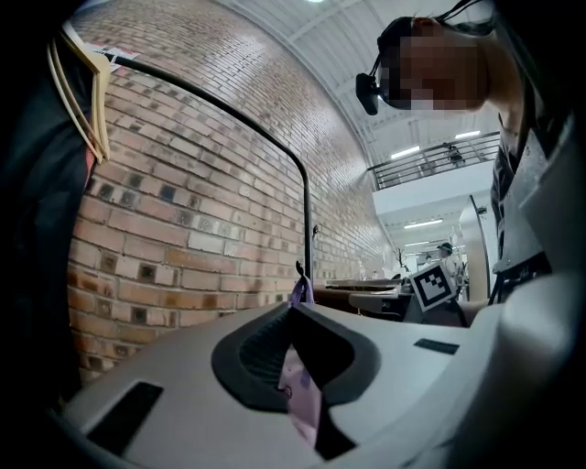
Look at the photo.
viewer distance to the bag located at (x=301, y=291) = 36.8cm.
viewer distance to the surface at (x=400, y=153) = 410.5cm.
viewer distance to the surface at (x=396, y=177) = 317.3cm.
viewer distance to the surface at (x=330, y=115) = 195.7cm.
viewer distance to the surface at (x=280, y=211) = 68.8cm.
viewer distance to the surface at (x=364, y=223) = 201.8cm.
